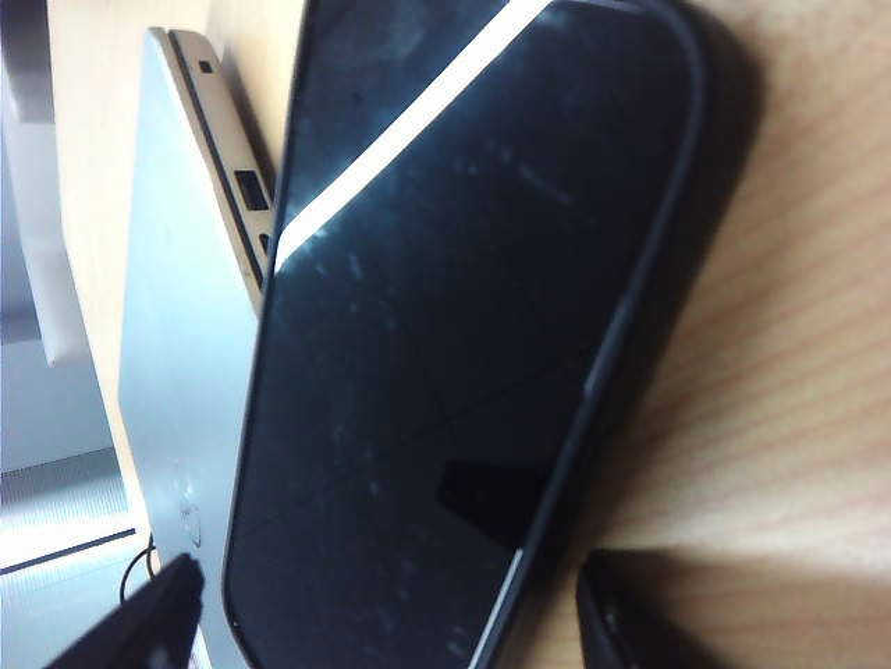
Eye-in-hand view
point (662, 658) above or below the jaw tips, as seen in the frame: below
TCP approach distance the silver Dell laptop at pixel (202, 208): 10.4 centimetres
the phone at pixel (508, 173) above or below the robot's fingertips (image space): above
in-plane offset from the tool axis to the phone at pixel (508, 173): right by 1.6 centimetres, up by 5.7 centimetres
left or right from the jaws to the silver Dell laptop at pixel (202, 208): left
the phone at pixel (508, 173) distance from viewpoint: 8.0 centimetres
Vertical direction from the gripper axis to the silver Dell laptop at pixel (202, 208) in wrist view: up
